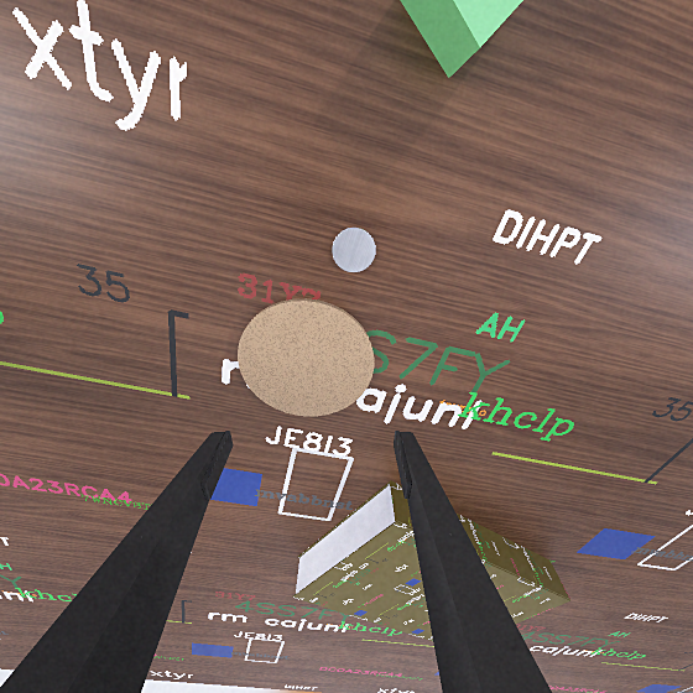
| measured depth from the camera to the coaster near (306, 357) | 19.1cm |
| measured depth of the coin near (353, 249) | 16.1cm |
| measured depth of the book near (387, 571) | 26.1cm |
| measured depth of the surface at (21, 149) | 14.0cm |
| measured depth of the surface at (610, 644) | 43.5cm |
